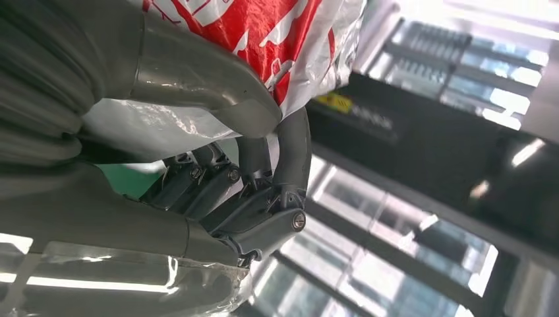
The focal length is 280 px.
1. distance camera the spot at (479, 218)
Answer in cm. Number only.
30.8
